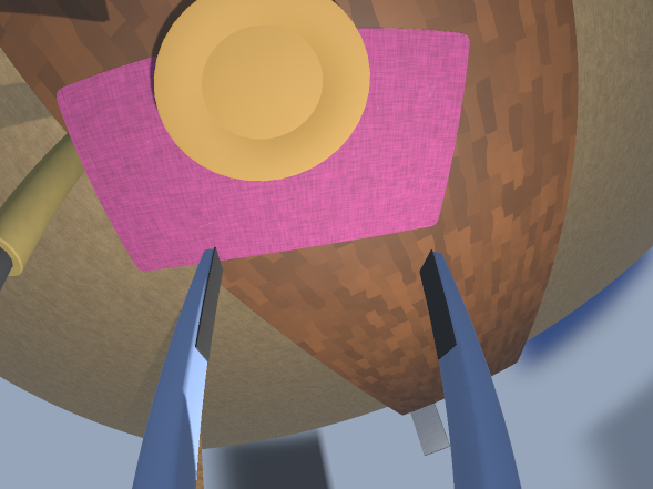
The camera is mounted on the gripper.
Operator: How much reach is still needed along the approach axis to get level with the spot at pixel (x=180, y=227)?
1: 6.4 inches
2: 3.5 inches
3: 1.9 inches
Robot: 1
Operator: How much reach is still needed along the approach axis to get level with the plate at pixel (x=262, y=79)?
1: 28.8 inches
2: 55.3 inches
3: 15.0 inches
4: 7.8 inches
Robot: 4
Operator: How much reach is still needed along the approach axis to get level with the spot at pixel (x=298, y=166)?
1: 7.1 inches
2: 1.9 inches
3: 4.6 inches
4: 2.9 inches
Robot: 1
Operator: How much reach is still needed along the approach axis to get level with the spot at pixel (x=459, y=181)?
1: 13.6 inches
2: 8.8 inches
3: 5.6 inches
Robot: 2
Operator: Side offset from my fingertips to the plate?
1: left: 1.9 inches
2: right: 1.9 inches
Robot: 1
Operator: Is it a move to the right to line the TCP up with the spot at pixel (x=459, y=181)?
1: No
2: Yes
Robot: 2
Operator: How far laterally do the gripper fingers have to travel to be aligned with the spot at pixel (x=180, y=227)?
1: right: 6.3 inches
2: left: 6.3 inches
Robot: 2
